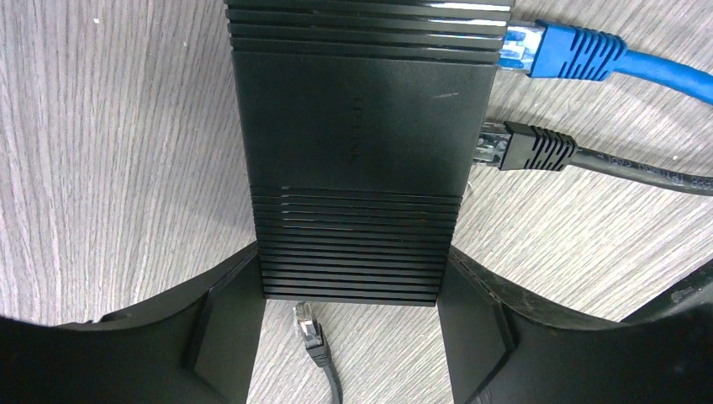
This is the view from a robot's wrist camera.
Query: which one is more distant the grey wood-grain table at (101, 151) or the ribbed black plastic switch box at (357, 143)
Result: The farther one is the grey wood-grain table.
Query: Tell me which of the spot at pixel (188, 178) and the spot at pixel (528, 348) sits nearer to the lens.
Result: That's the spot at pixel (528, 348).
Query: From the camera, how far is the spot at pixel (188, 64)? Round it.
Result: 5 inches, roughly.
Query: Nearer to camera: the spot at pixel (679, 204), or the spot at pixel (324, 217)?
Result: Looks like the spot at pixel (324, 217).
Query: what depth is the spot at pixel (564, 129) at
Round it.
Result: It's about 5 inches away.
